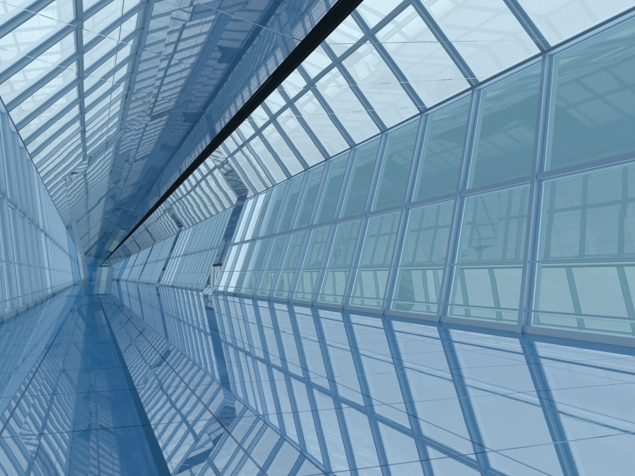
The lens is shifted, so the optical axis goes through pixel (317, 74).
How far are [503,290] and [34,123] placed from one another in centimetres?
3882

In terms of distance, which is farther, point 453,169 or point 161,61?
point 453,169

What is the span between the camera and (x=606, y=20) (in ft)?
26.7

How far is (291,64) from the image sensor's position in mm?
7911

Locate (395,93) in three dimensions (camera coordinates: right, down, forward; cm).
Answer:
(155, 37, 1035)

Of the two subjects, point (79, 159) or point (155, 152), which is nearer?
point (155, 152)

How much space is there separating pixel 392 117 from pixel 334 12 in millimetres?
6815

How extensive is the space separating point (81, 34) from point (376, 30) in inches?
177

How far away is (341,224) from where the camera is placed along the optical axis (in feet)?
116

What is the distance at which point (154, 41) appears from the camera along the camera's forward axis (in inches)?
302

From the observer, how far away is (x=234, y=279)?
21.8m

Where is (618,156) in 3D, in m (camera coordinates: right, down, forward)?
(4.05, 1.10, 7.06)

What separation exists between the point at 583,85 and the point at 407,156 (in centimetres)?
2298

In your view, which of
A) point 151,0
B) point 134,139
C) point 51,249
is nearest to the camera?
point 151,0

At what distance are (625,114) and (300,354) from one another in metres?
56.3

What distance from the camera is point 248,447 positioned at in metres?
2.31

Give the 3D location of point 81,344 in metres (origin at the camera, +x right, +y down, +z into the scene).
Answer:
(-2.58, 2.95, 5.74)

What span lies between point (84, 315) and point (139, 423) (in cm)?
860

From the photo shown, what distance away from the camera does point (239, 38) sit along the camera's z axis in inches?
278

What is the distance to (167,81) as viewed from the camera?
904 cm

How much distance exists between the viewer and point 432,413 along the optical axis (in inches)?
115

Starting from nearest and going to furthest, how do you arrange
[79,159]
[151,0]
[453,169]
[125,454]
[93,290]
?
[125,454], [151,0], [79,159], [93,290], [453,169]

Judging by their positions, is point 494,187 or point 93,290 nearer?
point 494,187
